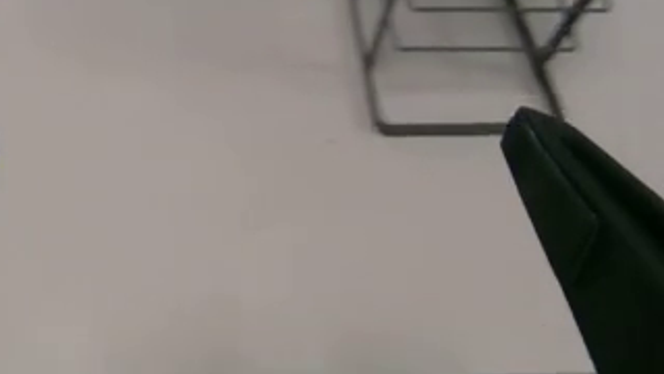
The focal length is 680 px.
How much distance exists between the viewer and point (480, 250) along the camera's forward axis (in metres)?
0.39

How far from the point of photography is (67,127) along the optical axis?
398mm

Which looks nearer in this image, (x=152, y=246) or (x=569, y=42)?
(x=152, y=246)

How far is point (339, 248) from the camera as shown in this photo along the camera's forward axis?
379 millimetres

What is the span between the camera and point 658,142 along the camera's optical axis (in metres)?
0.47

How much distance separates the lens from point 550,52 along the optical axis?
1.505 ft

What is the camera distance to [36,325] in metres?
0.33

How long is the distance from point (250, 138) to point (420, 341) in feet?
0.50

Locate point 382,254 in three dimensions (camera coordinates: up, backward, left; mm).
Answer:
(-36, -381, -25)

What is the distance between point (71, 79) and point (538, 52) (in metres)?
0.30

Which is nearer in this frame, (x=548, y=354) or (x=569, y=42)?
(x=548, y=354)

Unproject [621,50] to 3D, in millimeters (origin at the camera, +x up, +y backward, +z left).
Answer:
(96, -520, -199)

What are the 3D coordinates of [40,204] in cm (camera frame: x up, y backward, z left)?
(-1.0, -36.6, 16.6)

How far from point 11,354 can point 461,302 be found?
0.763 feet

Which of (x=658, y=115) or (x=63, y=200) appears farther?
(x=658, y=115)

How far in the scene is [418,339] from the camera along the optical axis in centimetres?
35.6

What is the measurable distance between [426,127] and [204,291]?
17.1 centimetres

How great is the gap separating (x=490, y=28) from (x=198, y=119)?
221 millimetres

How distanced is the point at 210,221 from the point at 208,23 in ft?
0.52

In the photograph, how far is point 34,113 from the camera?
0.40m

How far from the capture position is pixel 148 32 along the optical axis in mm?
452
